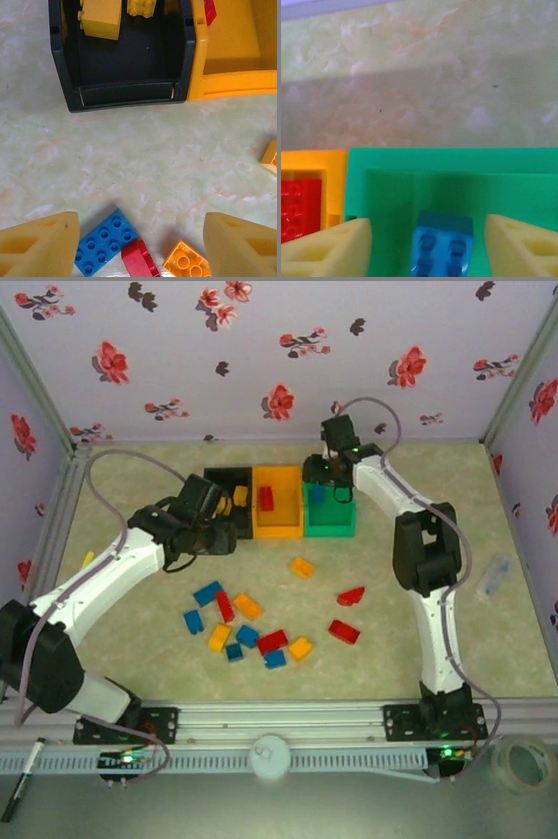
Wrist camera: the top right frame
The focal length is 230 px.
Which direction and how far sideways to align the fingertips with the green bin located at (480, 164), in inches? Maybe 0.9 in to the right.
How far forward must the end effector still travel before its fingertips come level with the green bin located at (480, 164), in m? Approximately 0.011 m.
